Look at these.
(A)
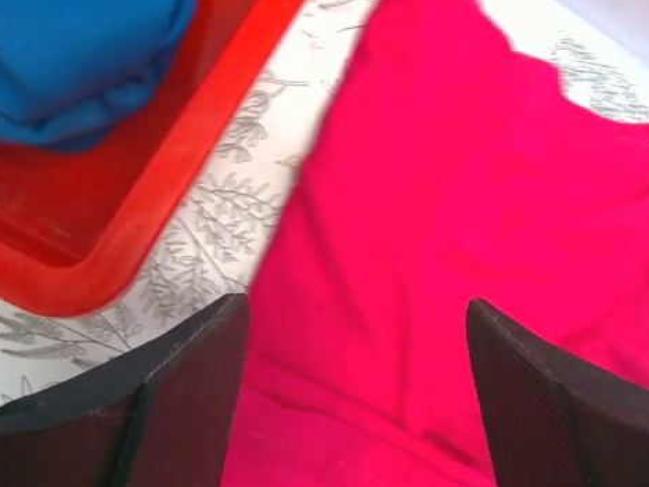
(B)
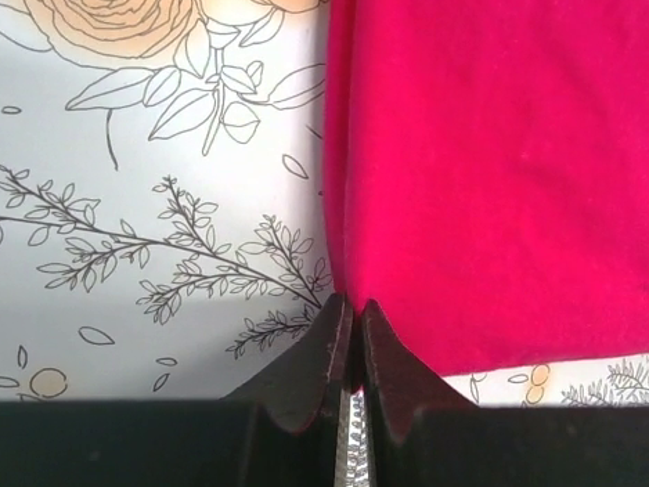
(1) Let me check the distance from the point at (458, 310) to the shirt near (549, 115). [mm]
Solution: My estimate is 68 mm.
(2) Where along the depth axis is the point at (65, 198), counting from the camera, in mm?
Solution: Estimated at 120 mm.
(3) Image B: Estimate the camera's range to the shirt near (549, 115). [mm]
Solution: Approximately 166 mm.
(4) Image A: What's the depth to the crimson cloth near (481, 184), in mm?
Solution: Around 263 mm.
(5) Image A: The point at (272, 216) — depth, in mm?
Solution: About 249 mm.
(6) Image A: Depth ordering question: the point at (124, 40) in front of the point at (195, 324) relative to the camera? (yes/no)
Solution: No.
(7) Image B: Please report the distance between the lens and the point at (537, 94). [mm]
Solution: The depth is 162 mm.
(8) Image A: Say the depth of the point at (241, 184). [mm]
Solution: 248 mm from the camera.
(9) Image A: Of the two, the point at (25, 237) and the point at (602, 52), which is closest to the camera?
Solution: That's the point at (25, 237).
